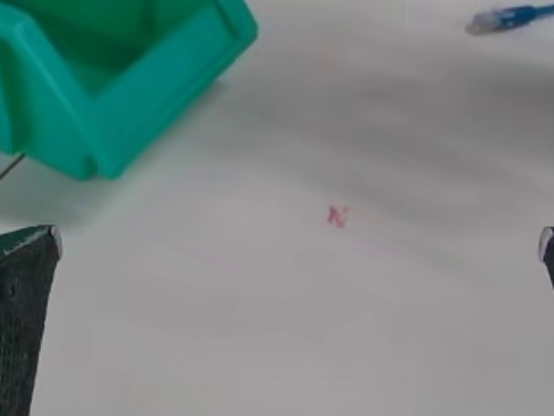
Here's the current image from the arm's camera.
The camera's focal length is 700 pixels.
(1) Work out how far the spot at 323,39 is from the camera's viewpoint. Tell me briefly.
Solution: Close to 369mm.
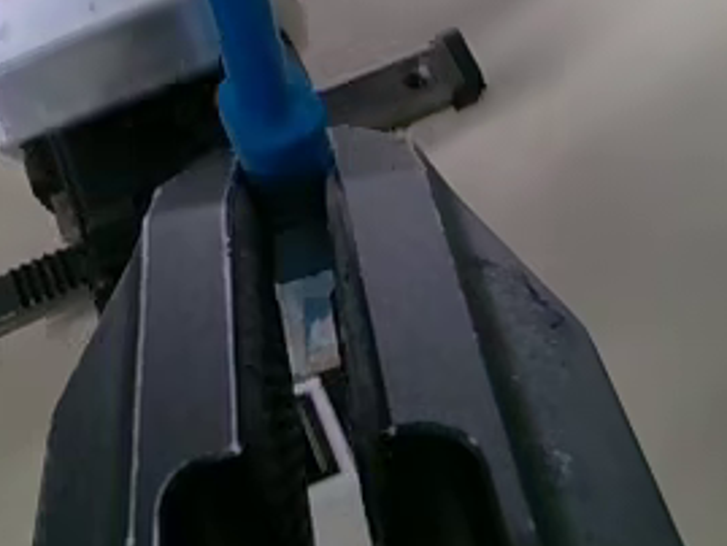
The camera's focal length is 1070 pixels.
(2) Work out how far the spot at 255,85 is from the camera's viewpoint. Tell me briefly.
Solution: Close to 85mm.
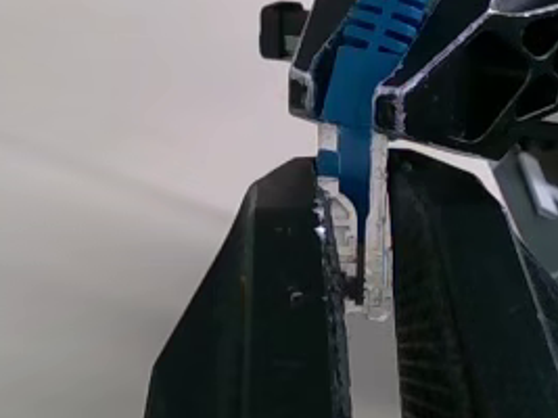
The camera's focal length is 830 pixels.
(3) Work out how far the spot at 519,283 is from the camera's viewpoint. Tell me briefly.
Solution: Close to 71mm.
